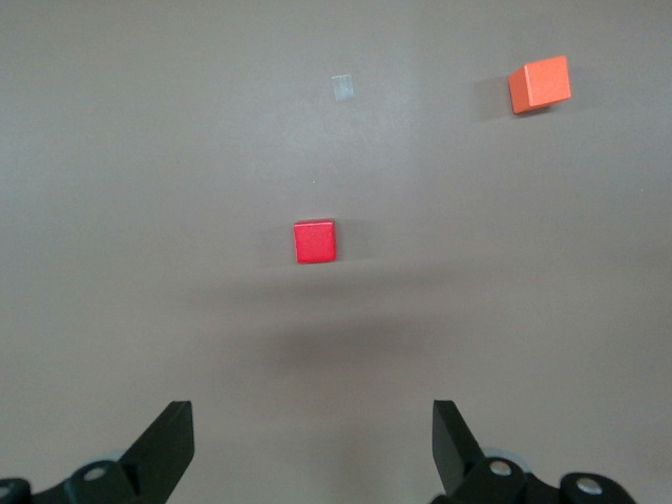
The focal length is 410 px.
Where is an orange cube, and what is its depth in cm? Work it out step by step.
Position in the image: (540, 84)
Edge pixels: (534, 62), (545, 106)
Size in the image = √((545 - 534)² + (106 - 62)²) = 45 px
Physical size ≈ 5.2 cm
Depth = focal length · physical size / size in the image = 410 · 5.2 / 45 = 47.4 cm
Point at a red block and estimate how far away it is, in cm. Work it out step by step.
Position in the image: (313, 235)
Edge pixels: (313, 219), (316, 261)
Size in the image = √((316 - 313)² + (261 - 219)²) = 42 px
Physical size ≈ 5.2 cm
Depth = focal length · physical size / size in the image = 410 · 5.2 / 42 = 50.8 cm
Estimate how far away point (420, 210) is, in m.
0.545
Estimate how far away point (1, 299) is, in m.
0.565
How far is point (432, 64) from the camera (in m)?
0.514
